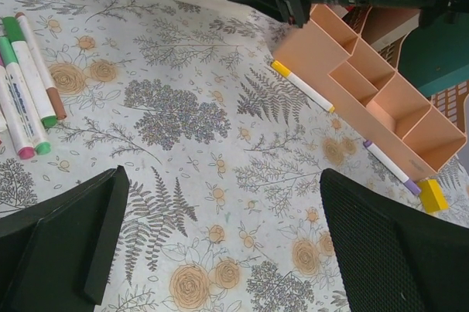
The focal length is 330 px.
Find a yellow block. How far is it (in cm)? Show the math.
Position in the image: (431, 195)
Opposite edges: (425, 180), (437, 210)
Size in the image = sqrt((437 - 425)^2 + (210 - 180)^2) = 32 px
Real size ≈ 4.9 cm
Depth = focal length * real size / size in the image = 330 * 4.9 / 32 = 50.5 cm
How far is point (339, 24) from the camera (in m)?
0.505
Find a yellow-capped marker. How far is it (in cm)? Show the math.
Position in the image: (276, 65)
Opposite edges: (273, 63), (333, 110)
Size in the image = sqrt((333 - 273)^2 + (110 - 63)^2) = 76 px
Real size ≈ 12.3 cm
Depth = focal length * real size / size in the image = 330 * 12.3 / 76 = 53.4 cm
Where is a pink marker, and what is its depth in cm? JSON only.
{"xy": [23, 146], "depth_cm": 27.8}
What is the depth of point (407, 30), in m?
0.489
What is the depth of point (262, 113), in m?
0.455
